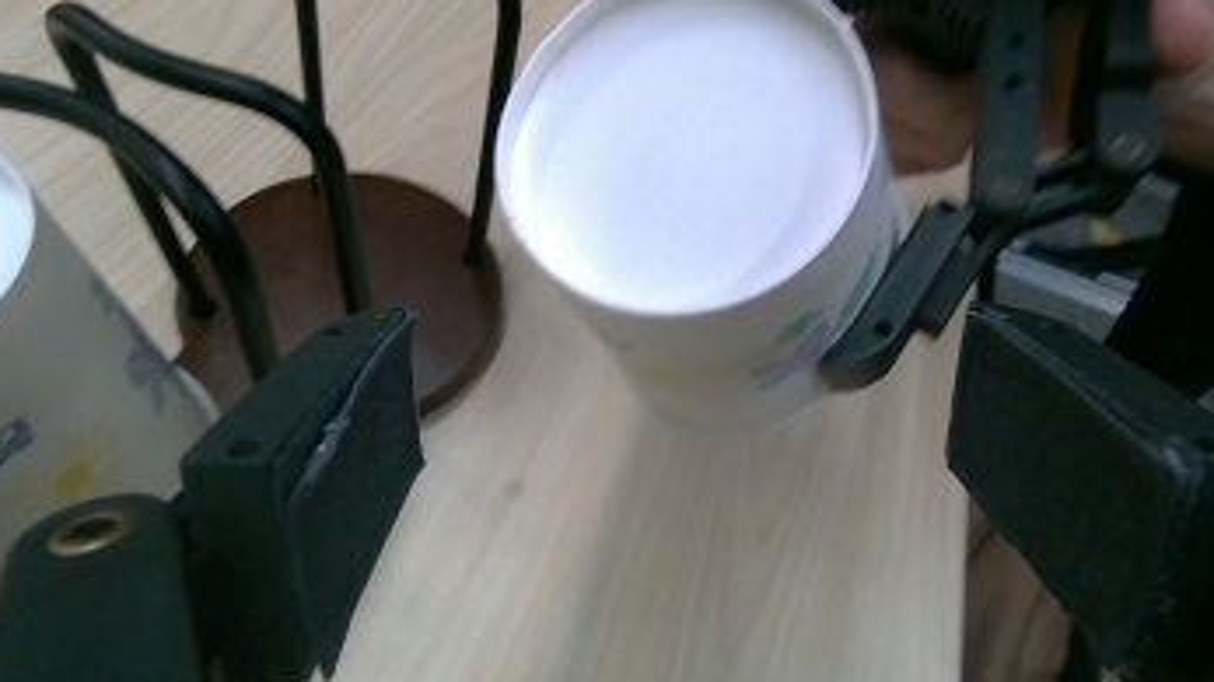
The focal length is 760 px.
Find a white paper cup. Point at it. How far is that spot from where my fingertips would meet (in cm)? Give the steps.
Where the fingertips would meet: at (677, 351), depth ≈ 11.4 cm
White paper cup: at (701, 197), depth ≈ 10.4 cm
Forward = object depth - fingertip depth = 10.4 - 11.4 = -1.0 cm
Right of the fingertips ≈ 0.3 cm
Down from the fingertips ≈ -2.2 cm
Distance = sqrt(forward^2 + right^2 + down^2) = sqrt((-1.0)^2 + 0.3^2 + (-2.2)^2) = 2.4 cm
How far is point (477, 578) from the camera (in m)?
0.223
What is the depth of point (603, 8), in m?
0.113
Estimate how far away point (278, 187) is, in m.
0.280
